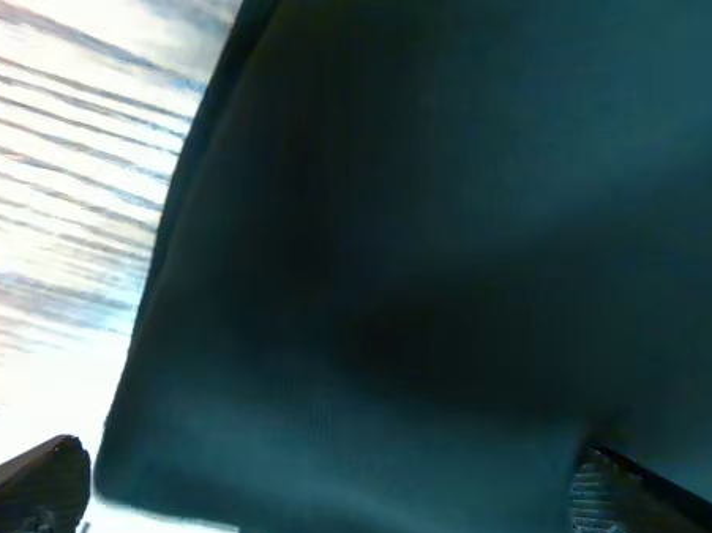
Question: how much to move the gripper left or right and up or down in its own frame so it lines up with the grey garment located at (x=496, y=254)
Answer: Right by 37 millimetres, up by 27 millimetres

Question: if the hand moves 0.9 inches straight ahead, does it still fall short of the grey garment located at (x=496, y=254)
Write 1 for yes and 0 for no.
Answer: 1

